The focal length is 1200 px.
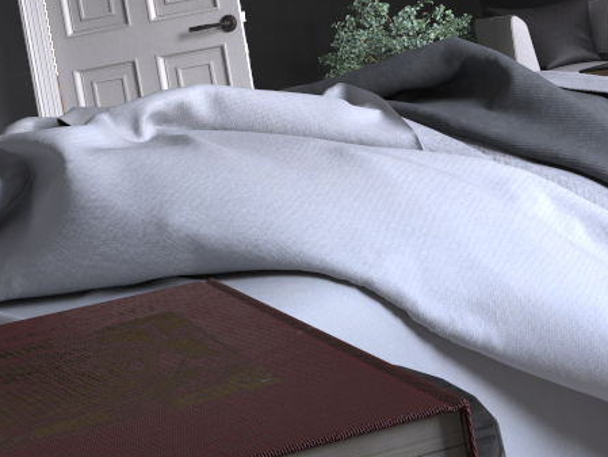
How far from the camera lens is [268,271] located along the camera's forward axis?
4.88 ft

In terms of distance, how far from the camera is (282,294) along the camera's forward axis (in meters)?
1.40

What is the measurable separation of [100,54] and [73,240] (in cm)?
444

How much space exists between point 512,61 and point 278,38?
5272 millimetres

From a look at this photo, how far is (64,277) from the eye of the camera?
1.48 m

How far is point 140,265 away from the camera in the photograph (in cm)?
146

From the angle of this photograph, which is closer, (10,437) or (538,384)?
(10,437)

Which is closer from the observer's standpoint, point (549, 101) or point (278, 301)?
point (278, 301)

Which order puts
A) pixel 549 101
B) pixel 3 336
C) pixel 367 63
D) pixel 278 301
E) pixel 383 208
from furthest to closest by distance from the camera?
pixel 367 63, pixel 549 101, pixel 383 208, pixel 278 301, pixel 3 336

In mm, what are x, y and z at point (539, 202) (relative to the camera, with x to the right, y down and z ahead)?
(326, -37, 1703)

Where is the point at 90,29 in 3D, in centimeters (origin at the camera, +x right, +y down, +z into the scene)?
(-105, -97, 578)

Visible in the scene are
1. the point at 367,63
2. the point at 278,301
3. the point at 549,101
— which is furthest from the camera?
the point at 367,63

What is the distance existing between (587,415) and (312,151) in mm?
593

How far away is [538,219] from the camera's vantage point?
1.67 meters

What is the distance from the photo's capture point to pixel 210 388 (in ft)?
1.73

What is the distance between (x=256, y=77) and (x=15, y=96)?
5.74 feet

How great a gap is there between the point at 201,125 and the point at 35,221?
0.37 metres

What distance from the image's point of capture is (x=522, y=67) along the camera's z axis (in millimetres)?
1996

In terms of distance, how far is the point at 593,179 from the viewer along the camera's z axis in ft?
6.09

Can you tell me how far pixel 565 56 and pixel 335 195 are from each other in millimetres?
5357

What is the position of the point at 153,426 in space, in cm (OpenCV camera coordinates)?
(-6, 8, 48)

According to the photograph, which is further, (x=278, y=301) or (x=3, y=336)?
(x=278, y=301)

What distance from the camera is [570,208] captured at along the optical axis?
67.8 inches
